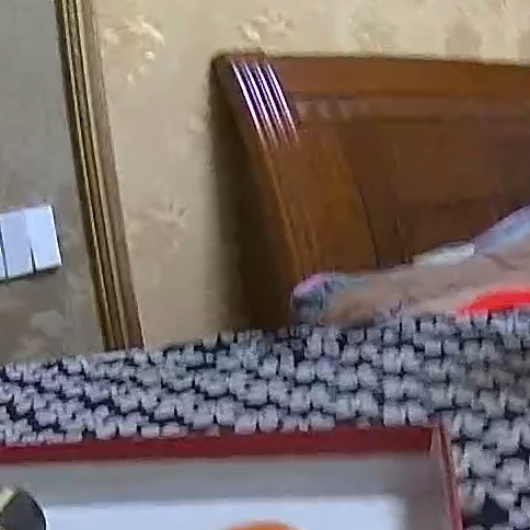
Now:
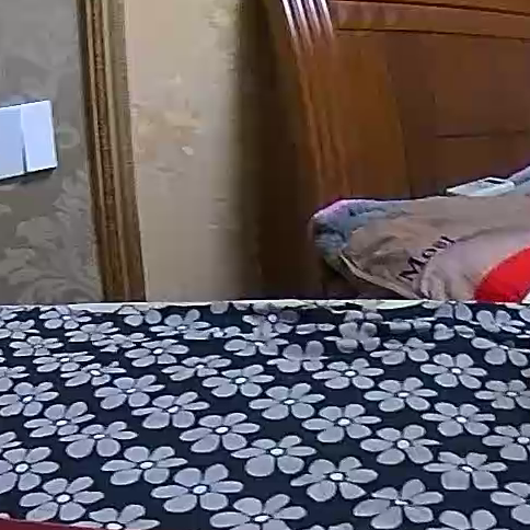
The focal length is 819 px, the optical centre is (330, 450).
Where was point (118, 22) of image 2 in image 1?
[105, 133]
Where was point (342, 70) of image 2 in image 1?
[306, 161]
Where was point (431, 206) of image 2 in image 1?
[398, 273]
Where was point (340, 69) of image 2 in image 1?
[304, 160]
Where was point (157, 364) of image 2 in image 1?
[161, 380]
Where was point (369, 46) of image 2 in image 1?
[328, 137]
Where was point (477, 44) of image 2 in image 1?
[427, 126]
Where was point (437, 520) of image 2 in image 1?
hidden
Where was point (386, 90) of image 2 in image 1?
[347, 175]
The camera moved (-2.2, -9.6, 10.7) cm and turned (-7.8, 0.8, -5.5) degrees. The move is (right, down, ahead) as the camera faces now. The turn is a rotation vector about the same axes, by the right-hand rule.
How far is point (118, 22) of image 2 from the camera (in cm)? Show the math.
In image 1: (105, 133)
Lens distortion: too large to triangulate
Estimated depth ≈ 94.3 cm
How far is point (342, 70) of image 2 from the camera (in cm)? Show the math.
In image 1: (306, 161)
Lens distortion: too large to triangulate
Estimated depth ≈ 113.6 cm
